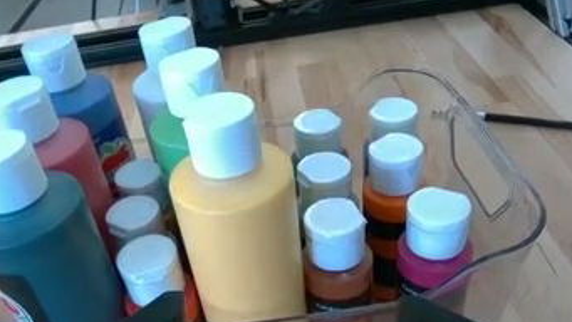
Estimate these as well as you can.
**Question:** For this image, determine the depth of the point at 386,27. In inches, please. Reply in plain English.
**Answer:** From where the picture was taken, the point at 386,27 is about 26.7 in away.

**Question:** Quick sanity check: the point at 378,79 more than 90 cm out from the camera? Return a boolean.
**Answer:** false

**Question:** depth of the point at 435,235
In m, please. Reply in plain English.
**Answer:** The z-distance from the camera to the point at 435,235 is 0.238 m.

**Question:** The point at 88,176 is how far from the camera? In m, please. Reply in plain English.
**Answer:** The point at 88,176 is at a depth of 0.253 m.

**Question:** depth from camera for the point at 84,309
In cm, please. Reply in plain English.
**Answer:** The camera is separated from the point at 84,309 by 21.7 cm.

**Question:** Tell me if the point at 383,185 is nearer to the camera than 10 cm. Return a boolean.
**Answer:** false

